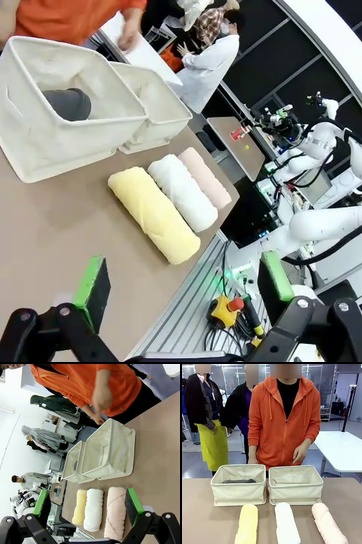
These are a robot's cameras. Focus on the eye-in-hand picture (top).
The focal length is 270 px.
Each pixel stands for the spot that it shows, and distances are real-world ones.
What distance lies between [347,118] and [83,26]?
4.27 m

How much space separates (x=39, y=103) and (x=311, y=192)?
280.3 centimetres

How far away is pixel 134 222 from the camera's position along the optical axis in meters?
0.55

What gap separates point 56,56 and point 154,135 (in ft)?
1.08

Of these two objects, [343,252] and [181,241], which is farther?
[343,252]

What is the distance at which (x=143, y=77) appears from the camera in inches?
32.86

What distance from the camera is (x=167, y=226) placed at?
52.7 cm

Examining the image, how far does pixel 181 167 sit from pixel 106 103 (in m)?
0.24

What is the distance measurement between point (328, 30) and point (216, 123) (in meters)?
2.93

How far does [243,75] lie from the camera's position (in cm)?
421.9

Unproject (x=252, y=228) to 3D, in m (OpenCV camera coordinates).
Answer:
(0.562, 0.376, 2.087)

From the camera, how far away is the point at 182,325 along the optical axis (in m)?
0.66

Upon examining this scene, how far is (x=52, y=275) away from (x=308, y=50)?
15.077 feet

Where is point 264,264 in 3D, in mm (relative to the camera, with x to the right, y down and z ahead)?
(43, 42, 131)

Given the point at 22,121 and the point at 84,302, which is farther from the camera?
the point at 22,121

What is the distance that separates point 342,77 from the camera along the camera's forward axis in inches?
139.29

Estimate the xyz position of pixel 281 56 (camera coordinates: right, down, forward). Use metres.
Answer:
(1.610, -2.016, 3.899)

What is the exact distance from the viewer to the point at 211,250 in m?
1.01

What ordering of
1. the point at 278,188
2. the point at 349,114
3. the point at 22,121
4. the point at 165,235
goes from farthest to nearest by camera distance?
1. the point at 349,114
2. the point at 278,188
3. the point at 165,235
4. the point at 22,121

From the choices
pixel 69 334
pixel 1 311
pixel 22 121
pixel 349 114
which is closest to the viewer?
pixel 69 334

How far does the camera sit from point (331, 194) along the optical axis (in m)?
3.82

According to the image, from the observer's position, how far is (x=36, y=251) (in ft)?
1.14

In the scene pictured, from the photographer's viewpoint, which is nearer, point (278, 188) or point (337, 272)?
point (278, 188)
